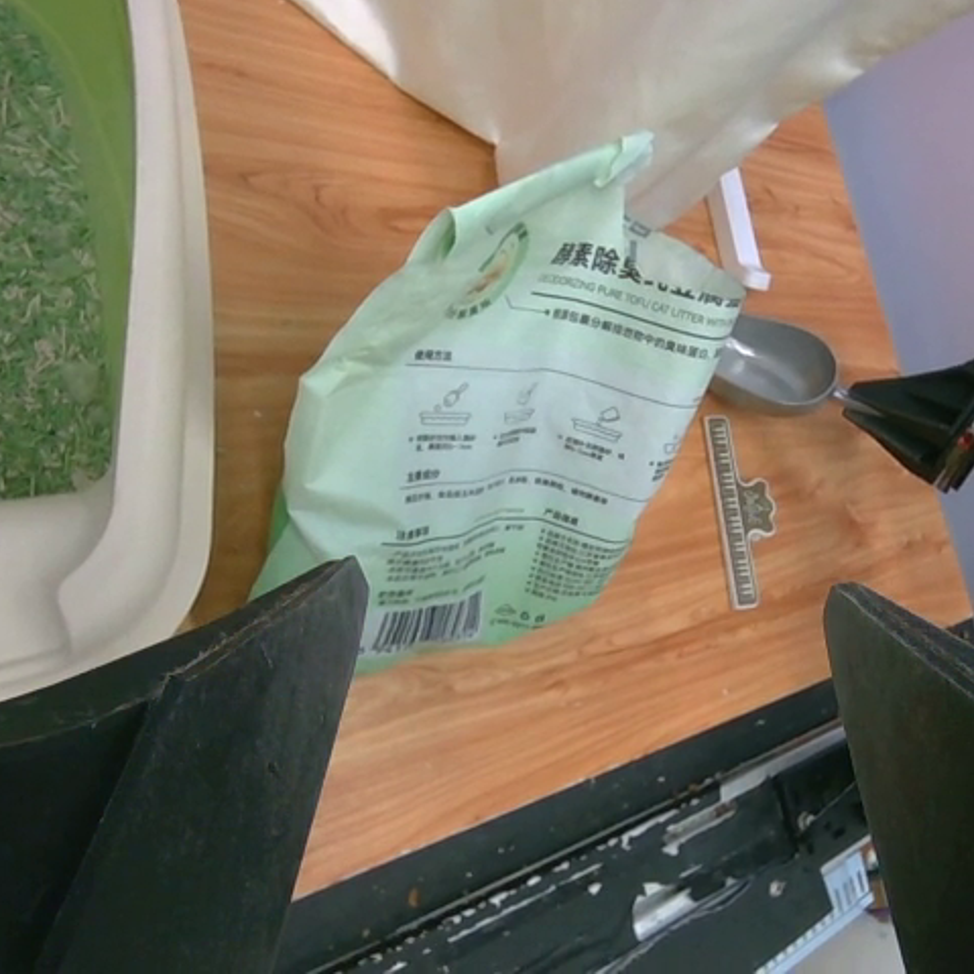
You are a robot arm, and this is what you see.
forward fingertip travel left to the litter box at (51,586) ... 0.059 m.
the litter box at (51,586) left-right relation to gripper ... Left.
